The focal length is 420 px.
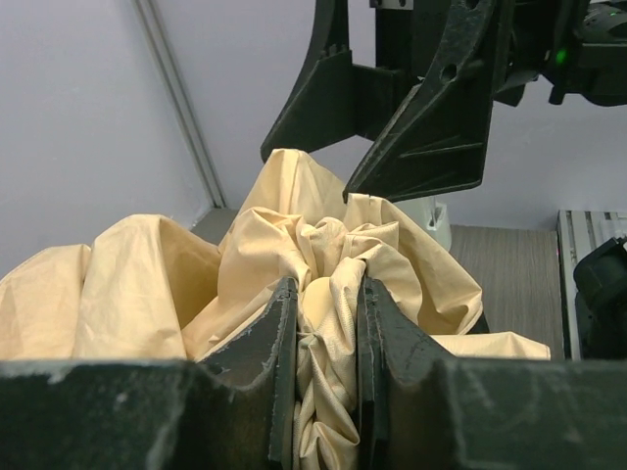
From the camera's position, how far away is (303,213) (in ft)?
0.60

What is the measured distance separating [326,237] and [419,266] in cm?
6.0

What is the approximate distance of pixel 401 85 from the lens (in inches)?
10.40

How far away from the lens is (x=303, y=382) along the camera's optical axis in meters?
0.10

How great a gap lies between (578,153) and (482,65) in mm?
574

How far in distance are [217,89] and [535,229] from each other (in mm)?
666

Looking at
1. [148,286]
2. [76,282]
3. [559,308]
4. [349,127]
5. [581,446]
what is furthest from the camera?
[559,308]

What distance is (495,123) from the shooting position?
675 millimetres

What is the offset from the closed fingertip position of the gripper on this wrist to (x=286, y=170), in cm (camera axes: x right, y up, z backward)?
(-1.9, 4.7, -4.0)

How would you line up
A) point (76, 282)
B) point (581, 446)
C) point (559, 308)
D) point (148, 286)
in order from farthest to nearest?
point (559, 308) > point (76, 282) > point (148, 286) > point (581, 446)

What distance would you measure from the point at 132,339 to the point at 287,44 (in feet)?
2.15

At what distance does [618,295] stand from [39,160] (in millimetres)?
770

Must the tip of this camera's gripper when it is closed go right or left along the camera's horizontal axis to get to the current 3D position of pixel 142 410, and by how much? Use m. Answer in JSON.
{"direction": "left", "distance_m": 0.020}

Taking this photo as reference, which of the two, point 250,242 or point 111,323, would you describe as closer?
point 250,242

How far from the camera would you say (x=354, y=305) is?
11.8cm

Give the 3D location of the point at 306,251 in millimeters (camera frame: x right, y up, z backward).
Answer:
(-2, -6, -147)

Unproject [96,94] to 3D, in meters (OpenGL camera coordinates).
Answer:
(-0.358, 0.234, -0.724)

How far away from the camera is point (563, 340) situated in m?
0.52

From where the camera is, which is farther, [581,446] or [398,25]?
[398,25]

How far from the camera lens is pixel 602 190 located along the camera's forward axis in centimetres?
67.0

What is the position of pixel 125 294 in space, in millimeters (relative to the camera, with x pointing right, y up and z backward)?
(-90, -29, -210)

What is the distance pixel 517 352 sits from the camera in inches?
5.93

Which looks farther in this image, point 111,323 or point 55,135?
point 55,135

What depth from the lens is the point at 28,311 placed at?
232 mm

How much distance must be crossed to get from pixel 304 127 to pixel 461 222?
0.59m

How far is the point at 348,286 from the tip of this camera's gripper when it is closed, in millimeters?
23

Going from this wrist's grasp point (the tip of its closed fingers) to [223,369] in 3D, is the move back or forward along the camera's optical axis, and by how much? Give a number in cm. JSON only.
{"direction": "back", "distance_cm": 7.5}
